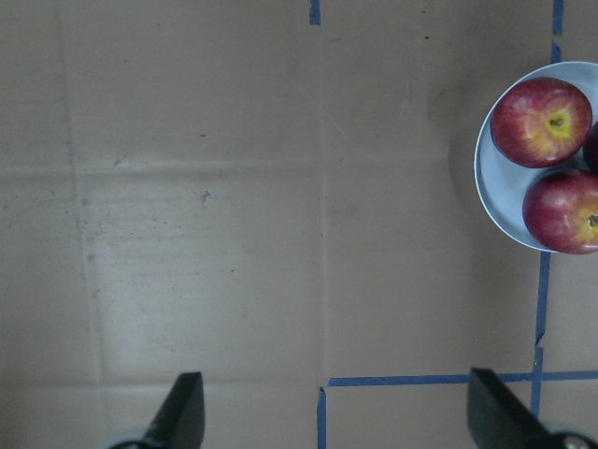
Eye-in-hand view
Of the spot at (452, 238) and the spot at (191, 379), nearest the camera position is the spot at (191, 379).
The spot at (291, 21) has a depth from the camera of 0.417 m.
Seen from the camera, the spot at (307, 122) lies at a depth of 0.432 m.
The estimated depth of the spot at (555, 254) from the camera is 0.453 m.
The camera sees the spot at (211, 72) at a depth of 0.425 m.
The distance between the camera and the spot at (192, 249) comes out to 0.453 m.
